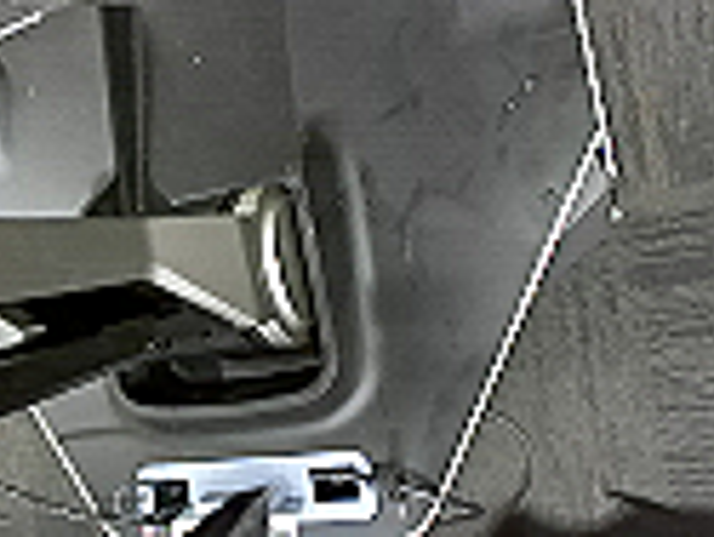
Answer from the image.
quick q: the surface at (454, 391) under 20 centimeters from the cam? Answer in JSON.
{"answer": false}
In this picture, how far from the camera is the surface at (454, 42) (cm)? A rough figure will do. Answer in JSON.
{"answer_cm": 38}
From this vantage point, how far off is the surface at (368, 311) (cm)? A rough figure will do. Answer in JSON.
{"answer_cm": 42}
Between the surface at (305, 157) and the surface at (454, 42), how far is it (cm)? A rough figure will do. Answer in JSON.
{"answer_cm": 14}
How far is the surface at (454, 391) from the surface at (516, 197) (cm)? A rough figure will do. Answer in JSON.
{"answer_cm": 16}
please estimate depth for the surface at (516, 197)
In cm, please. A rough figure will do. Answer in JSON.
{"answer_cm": 38}
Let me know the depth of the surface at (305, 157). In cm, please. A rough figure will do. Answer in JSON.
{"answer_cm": 41}
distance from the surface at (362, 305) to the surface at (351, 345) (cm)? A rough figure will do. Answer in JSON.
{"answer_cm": 4}
